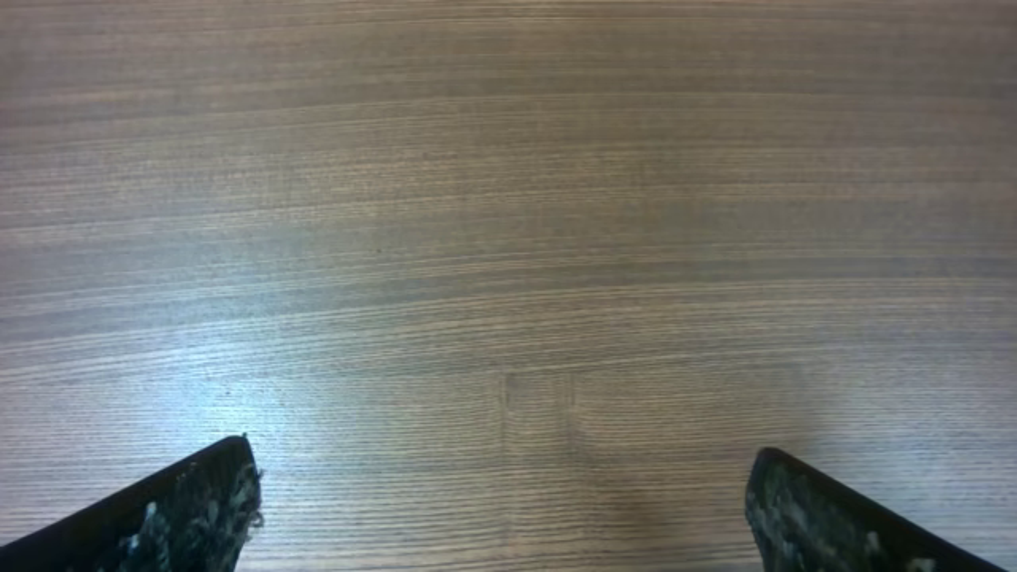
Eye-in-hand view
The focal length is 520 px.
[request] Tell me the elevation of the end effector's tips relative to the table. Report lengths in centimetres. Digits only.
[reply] 19.0
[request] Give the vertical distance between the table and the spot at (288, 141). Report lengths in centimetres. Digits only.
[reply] 0.0
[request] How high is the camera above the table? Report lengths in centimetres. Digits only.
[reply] 29.1
